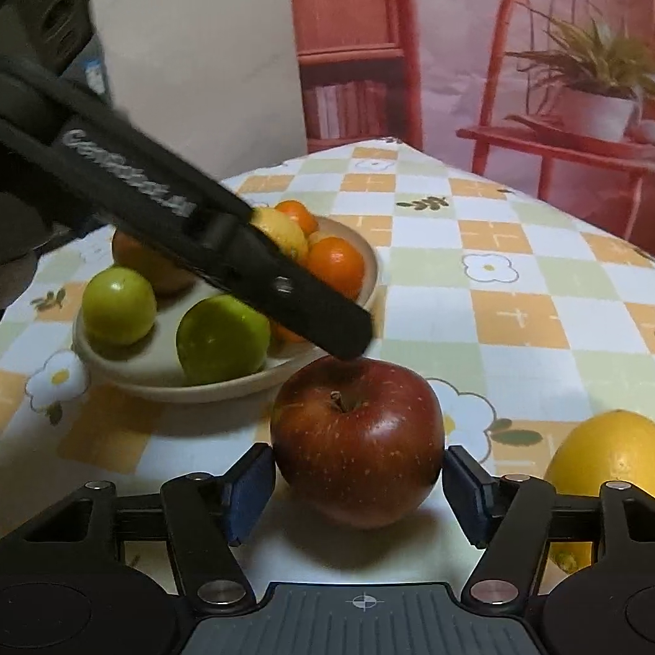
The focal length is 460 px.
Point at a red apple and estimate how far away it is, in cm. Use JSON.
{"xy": [359, 442], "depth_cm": 12.2}
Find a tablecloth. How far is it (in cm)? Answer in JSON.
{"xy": [536, 312], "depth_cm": 28.2}
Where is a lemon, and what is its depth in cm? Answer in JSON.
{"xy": [623, 461], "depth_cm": 13.4}
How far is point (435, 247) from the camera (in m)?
0.35
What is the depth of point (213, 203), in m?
0.10
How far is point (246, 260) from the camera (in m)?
0.11
